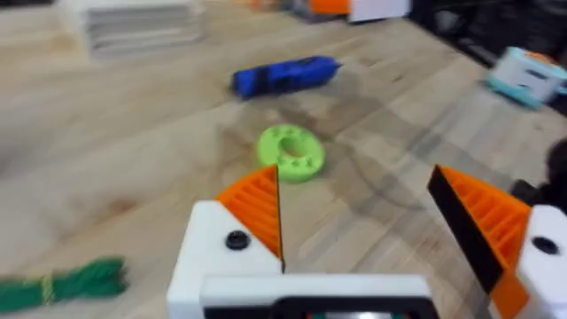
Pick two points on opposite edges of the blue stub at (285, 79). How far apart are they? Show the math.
Physical size ≈ 4.5 cm
Opposite edges: (283, 62), (288, 91)
Size in the image = √((288 - 283)² + (91 - 62)²) = 29 px
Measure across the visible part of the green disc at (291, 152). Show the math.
Physical size ≈ 8.6 cm
Opposite edges: (264, 132), (317, 171)
Size in the image = √((317 - 264)² + (171 - 132)²) = 66 px
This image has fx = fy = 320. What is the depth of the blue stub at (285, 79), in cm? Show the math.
Distance from the camera = focal length · physical size / size in the image = 320 · 4.5 / 29 = 49.7 cm
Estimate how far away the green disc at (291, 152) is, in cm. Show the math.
Distance from the camera = focal length · physical size / size in the image = 320 · 8.6 / 66 = 41.7 cm
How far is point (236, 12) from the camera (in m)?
0.674
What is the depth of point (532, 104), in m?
0.742
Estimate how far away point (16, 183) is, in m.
0.312
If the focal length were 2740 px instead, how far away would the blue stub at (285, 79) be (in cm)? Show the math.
Distance from the camera = focal length · physical size / size in the image = 2740 · 4.5 / 29 = 425.2 cm
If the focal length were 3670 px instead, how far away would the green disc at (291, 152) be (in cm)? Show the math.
Distance from the camera = focal length · physical size / size in the image = 3670 · 8.6 / 66 = 478.2 cm
